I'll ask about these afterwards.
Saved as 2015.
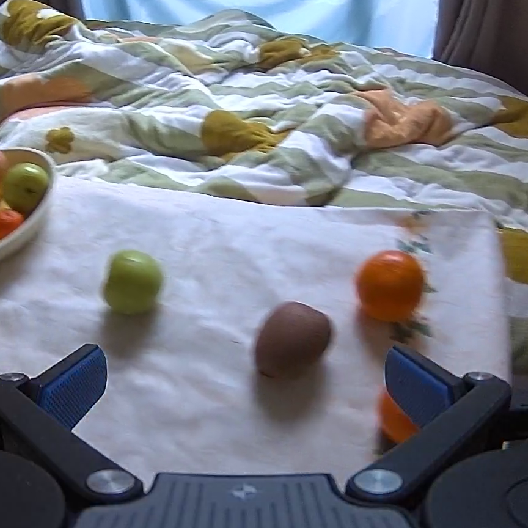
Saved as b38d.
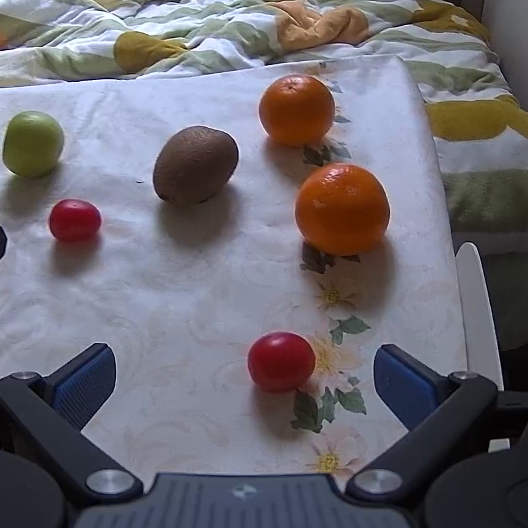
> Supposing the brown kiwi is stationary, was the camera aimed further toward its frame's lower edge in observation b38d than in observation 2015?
yes
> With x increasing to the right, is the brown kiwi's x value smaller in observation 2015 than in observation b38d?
no
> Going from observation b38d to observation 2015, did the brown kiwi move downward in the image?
yes
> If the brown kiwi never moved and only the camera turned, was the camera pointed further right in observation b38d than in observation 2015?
yes
